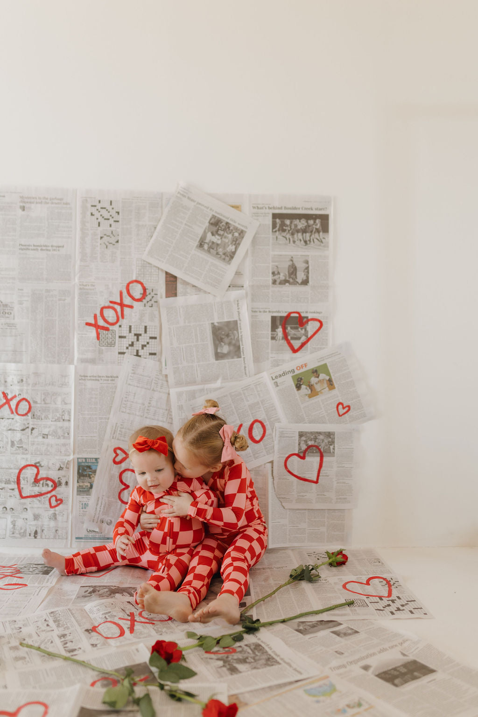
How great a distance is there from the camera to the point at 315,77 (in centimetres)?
167

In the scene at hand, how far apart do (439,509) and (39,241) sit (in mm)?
1608

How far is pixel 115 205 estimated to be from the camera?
5.44 ft

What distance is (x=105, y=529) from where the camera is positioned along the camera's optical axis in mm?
1672

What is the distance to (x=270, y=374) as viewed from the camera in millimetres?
1688

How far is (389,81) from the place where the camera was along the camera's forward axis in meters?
1.67

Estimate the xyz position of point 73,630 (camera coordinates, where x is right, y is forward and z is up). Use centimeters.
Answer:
(-38, 117, -63)

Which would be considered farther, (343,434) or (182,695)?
(343,434)

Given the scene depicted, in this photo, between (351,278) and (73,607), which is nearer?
(73,607)

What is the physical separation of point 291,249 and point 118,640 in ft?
3.99

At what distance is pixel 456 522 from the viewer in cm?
171

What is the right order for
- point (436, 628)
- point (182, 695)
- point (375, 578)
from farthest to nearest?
1. point (375, 578)
2. point (436, 628)
3. point (182, 695)

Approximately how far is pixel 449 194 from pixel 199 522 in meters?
1.34

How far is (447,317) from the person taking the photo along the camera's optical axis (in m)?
1.71

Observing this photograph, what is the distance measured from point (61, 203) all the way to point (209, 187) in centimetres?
49

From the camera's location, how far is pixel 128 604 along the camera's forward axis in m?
1.30

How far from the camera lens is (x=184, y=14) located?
1.64 m

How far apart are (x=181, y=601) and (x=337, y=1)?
6.12 ft

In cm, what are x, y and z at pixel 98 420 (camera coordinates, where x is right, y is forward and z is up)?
(-46, 167, -20)

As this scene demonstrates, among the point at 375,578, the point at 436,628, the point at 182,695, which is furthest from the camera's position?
the point at 375,578

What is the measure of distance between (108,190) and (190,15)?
62 cm

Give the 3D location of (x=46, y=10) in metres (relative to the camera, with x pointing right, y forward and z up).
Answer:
(-0.62, 1.63, 1.12)

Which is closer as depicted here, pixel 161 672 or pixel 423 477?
pixel 161 672
